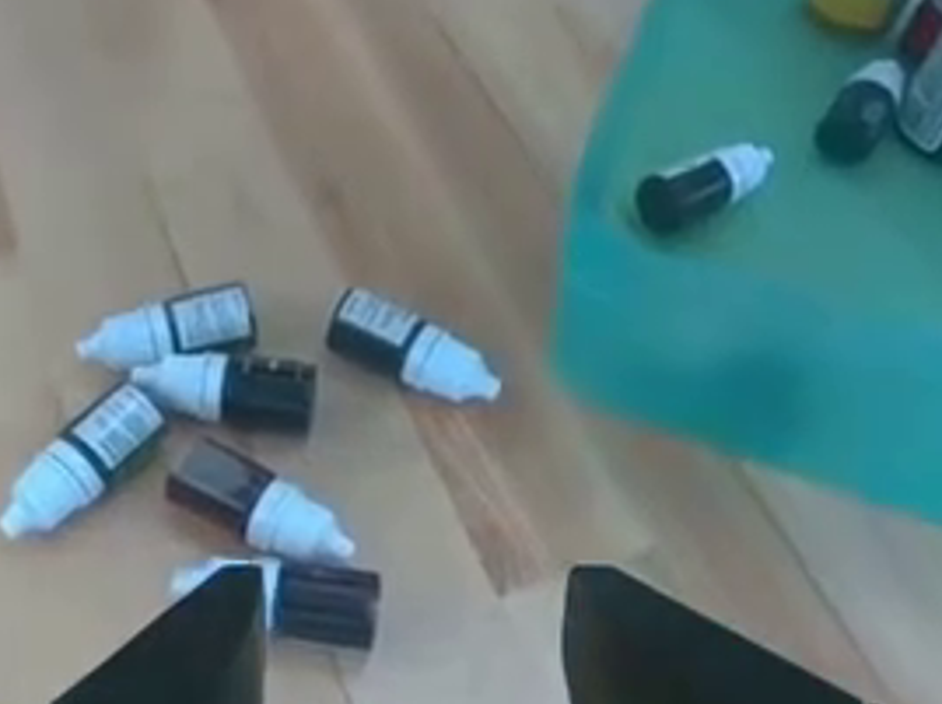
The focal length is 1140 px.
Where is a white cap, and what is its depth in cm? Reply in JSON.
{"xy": [183, 376], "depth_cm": 29.5}
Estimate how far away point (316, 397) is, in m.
0.311
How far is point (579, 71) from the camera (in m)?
0.397
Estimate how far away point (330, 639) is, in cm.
26.0
